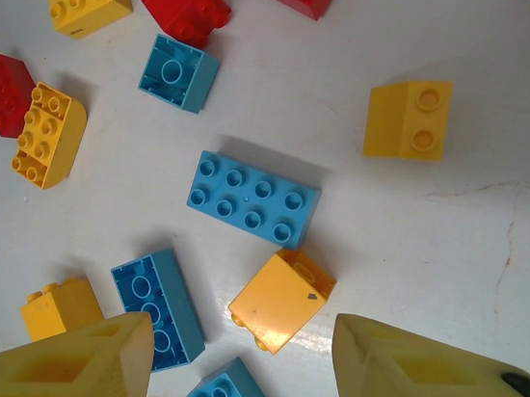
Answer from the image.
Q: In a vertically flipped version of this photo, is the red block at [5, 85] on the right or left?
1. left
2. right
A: 1
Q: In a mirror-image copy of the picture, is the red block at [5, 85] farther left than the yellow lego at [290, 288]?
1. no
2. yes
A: 1
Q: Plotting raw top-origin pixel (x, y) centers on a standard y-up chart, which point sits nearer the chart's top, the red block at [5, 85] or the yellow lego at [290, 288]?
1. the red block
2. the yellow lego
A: 2
